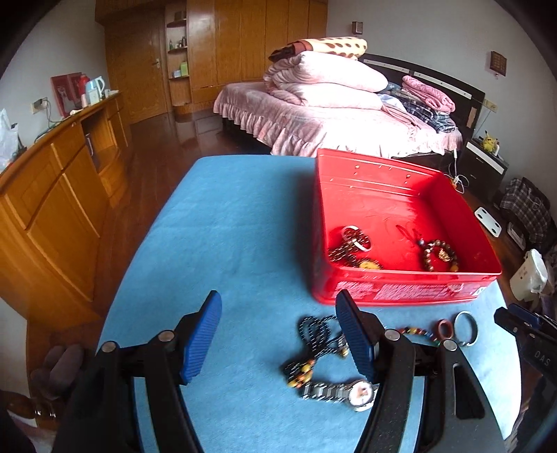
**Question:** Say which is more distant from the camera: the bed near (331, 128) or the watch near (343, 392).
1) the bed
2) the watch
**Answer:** 1)

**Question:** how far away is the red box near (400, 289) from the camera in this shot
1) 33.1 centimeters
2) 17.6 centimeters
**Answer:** 2)

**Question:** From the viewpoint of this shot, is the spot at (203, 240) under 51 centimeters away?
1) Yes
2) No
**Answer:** 1)

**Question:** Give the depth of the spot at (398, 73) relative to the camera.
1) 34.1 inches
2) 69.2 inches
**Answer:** 2)

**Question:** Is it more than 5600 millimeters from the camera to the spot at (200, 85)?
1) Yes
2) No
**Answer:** 2)

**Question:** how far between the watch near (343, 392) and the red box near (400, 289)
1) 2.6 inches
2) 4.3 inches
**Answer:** 2)

